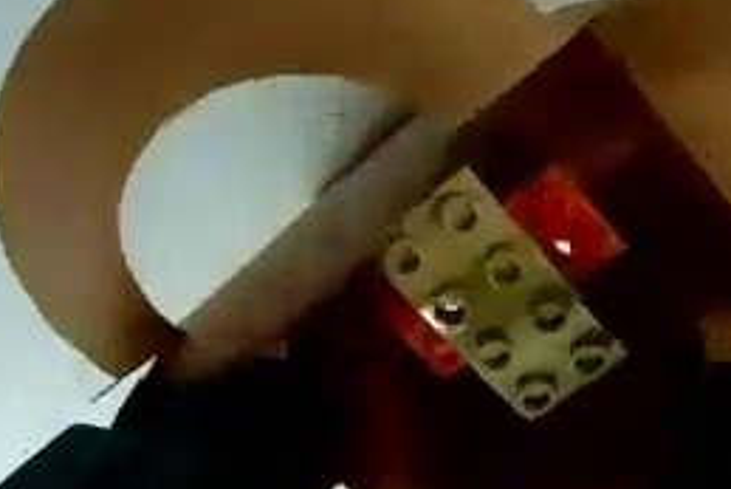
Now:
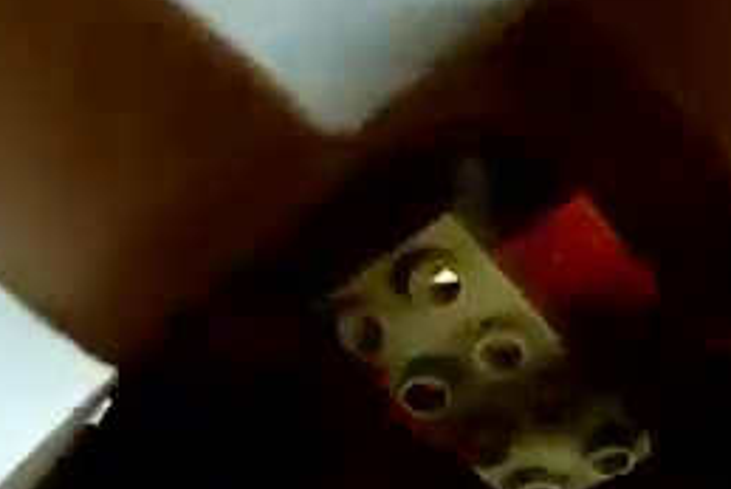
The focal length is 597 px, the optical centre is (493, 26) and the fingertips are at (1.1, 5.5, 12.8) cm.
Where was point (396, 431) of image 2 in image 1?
[417, 362]
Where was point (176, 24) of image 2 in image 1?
[200, 48]
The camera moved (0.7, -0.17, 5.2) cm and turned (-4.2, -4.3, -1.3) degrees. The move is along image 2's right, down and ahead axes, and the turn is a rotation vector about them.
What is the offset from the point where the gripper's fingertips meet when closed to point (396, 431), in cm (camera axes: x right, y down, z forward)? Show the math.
Same point in image 1: (417, 362)
Lens distortion: too large to triangulate
Depth ≈ 9.2 cm
Right of the camera ≈ -1.8 cm
Down from the camera ≈ 7.6 cm
Offset = (right, down, depth) − fingertips = (-1.8, 7.6, 9.2) − (1.1, 5.5, 12.8) = (-2.9, 2.1, -3.6) cm
Between the fingers? no
